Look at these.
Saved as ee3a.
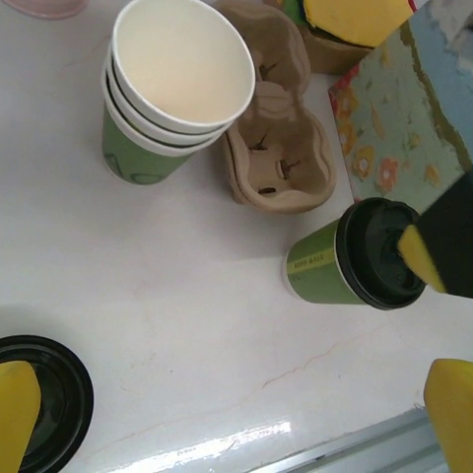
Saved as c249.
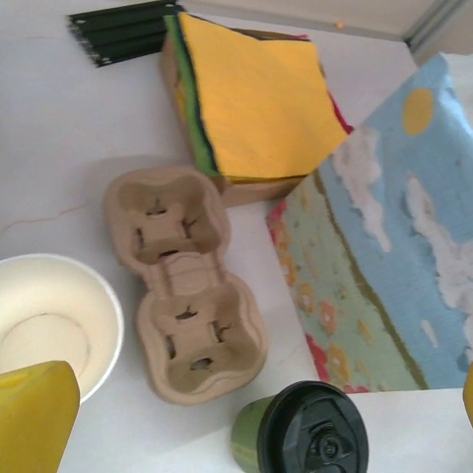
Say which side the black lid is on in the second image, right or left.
right
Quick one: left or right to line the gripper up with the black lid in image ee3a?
right
